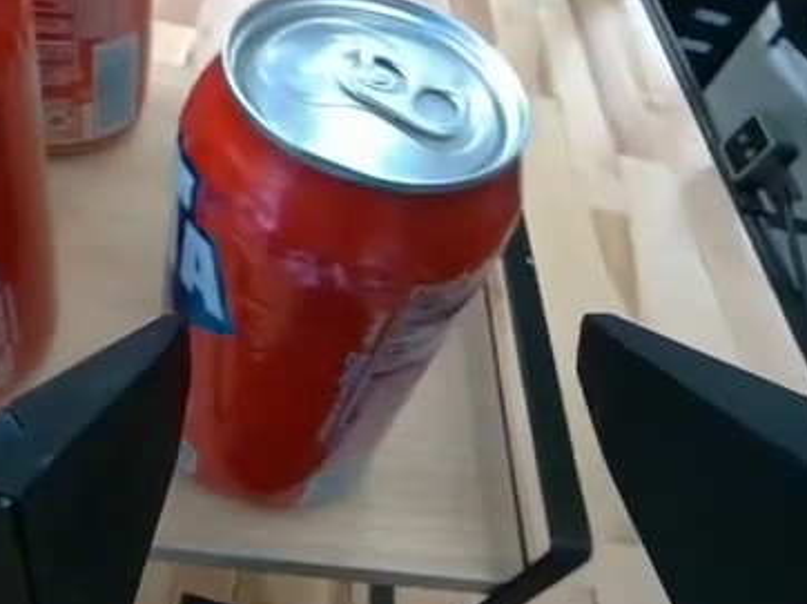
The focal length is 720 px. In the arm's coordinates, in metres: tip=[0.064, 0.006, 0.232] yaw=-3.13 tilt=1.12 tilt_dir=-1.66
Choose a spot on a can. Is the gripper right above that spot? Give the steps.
Can: pixel (344, 241)
Spot straight below the gripper: (286, 573)
Gap right in the image ~ -0.008 m, after correcting for the viewing angle (in raw pixels, the point is right of the landing spot)
Gap up in the image ~ 0.015 m
Image right, in the arm's axes = (cos(yaw), sin(yaw)) = (cos(-3.13), sin(-3.13)) = (-1.000, -0.012)
Image up, in the arm's axes = (-sin(yaw), cos(yaw)) = (0.012, -1.000)
Move = gap right * image right + gap up * image up = -0.008 * (-1.000, -0.012) + 0.015 * (0.012, -1.000) = (0.008, -0.015) m
Target = tip + move = (0.064, 0.006) + (0.008, -0.015) = (0.072, -0.009) m
Distance to move = sqrt(0.008**2 + (-0.015)**2) = 0.017 m
Lined up (within 0.02 m)? 0.017 < 0.02, so yes
